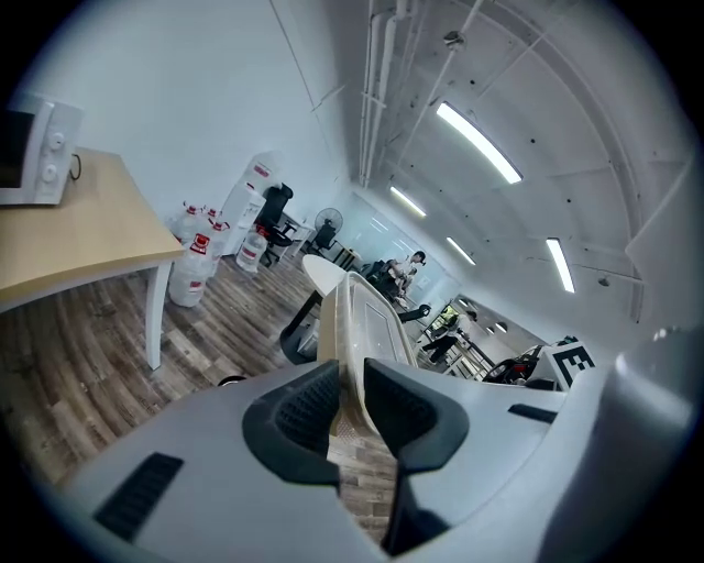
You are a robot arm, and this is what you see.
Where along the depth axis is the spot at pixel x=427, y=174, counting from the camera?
4.30 m
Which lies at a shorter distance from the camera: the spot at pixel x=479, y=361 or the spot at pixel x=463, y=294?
the spot at pixel x=479, y=361
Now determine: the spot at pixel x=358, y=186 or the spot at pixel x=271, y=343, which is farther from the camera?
the spot at pixel x=358, y=186
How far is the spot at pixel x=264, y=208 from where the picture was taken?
2.33 m
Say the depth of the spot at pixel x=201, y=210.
1.25 m
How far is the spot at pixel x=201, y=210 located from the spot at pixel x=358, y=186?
5.43 m
